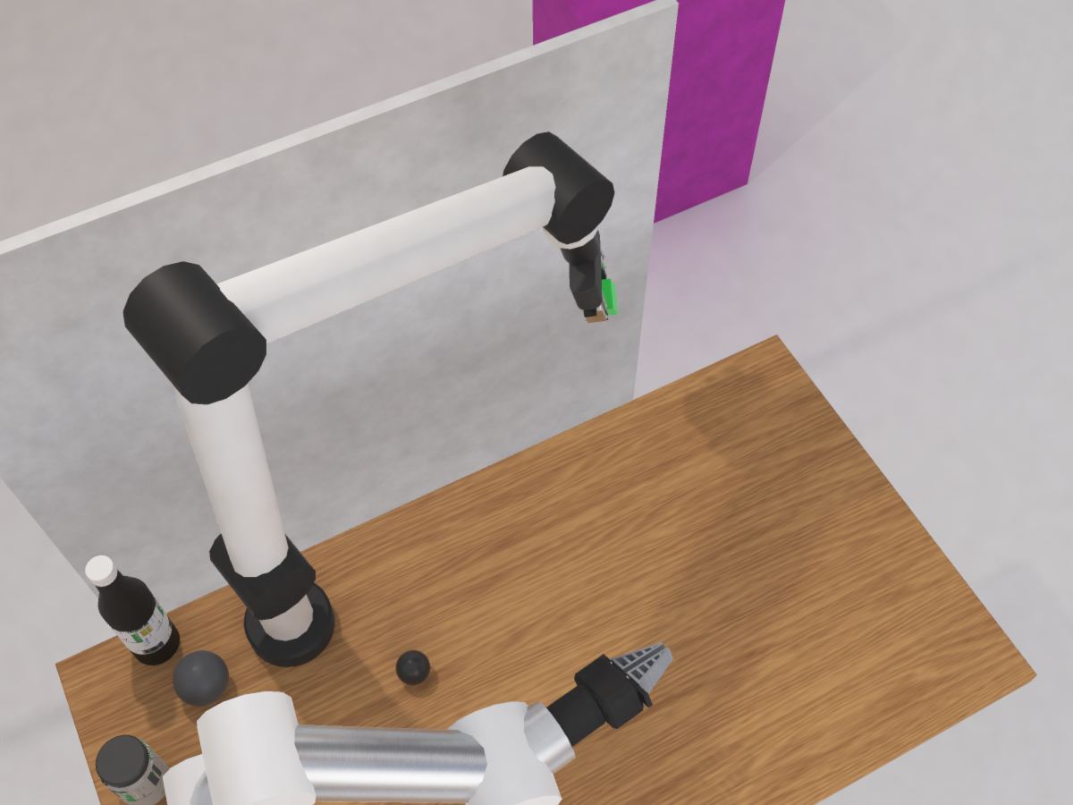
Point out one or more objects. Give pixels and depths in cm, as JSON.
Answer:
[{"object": "ball", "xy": [200, 678], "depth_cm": 145.0}, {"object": "bottle", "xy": [133, 613], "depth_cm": 140.5}]

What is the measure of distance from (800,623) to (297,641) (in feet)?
2.081

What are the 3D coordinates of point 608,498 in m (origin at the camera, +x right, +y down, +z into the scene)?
(0.097, 0.130, 1.644)

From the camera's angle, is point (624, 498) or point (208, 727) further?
point (624, 498)

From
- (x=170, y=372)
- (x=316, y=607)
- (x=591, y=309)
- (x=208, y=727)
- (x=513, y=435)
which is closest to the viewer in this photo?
(x=170, y=372)

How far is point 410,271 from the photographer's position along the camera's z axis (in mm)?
1154

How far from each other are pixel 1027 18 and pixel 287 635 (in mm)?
2953

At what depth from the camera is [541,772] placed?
1.267 meters

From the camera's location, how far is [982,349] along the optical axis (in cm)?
286.8

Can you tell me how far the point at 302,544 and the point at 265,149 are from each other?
40.03 inches

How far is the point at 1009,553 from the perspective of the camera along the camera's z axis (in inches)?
102.03

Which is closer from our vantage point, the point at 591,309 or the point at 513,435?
the point at 591,309

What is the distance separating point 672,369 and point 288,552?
161.4cm

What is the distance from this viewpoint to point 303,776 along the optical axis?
1.183m

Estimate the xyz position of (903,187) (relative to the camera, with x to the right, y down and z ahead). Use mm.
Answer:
(947, -555, 3135)

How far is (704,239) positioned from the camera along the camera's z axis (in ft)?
10.005

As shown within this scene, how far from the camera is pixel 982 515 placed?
8.658ft

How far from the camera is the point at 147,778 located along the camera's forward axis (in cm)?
137.1
